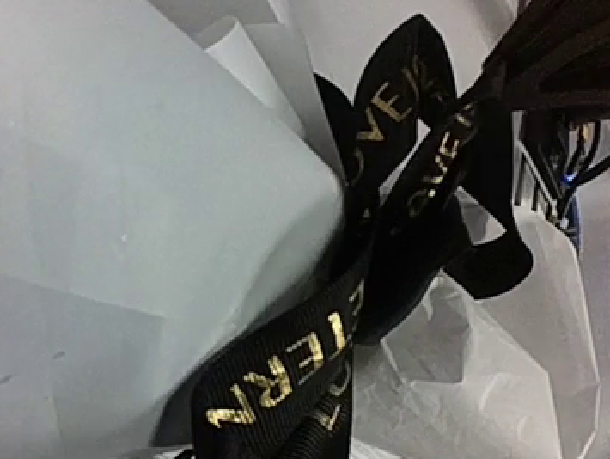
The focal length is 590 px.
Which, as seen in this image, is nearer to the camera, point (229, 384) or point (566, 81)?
point (229, 384)

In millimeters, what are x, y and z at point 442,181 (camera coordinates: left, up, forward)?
(-37, 13, 154)

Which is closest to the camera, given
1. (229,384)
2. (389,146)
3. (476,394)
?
(229,384)

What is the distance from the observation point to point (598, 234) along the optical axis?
0.575 metres

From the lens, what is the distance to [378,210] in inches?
5.91

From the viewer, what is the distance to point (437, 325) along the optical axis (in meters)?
0.176

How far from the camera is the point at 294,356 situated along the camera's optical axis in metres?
0.103

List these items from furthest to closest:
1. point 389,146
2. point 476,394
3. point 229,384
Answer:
1. point 476,394
2. point 389,146
3. point 229,384

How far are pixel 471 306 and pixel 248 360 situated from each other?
106 millimetres

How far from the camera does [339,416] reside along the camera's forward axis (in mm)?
114

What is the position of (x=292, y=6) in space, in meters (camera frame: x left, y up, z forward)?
(0.004, 0.099, 0.248)

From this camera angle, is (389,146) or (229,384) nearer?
(229,384)

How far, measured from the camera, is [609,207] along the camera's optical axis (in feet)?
2.077

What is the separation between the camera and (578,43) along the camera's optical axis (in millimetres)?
154

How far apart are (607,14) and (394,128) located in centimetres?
7.2

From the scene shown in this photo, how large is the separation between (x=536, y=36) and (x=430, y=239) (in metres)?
0.074

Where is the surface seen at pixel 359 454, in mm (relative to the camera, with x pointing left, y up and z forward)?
(-26, -100, 249)

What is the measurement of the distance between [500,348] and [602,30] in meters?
0.107

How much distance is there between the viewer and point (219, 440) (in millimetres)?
90

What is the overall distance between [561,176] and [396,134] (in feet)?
1.119

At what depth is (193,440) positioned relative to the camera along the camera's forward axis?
91 millimetres

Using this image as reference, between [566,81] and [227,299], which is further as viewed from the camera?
[566,81]

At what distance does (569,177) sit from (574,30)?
32.8cm
